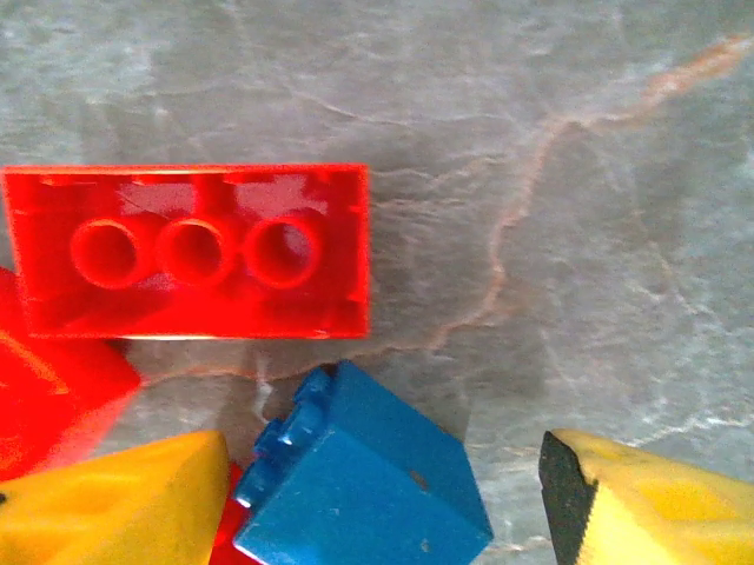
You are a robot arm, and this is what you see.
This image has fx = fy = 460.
In the camera image, which one lacks the other on its left side: the blue lego at (355, 482) or the red lego at (145, 250)?
1. the red lego
2. the blue lego
1
If you read the image row by row starting at the top edge, which of the blue lego at (355, 482) or the red lego at (145, 250) comes up first?
1. the blue lego
2. the red lego
2
Project the centers of the blue lego at (355, 482) and the red lego at (145, 250) onto the image's horizontal axis. Which end of the resulting interval, right or left, comes from the red lego at (145, 250)?
1. right
2. left
2
If the image is read out row by row starting from the top, is the red lego at (145, 250) reached after the blue lego at (355, 482)?
1. no
2. yes
1
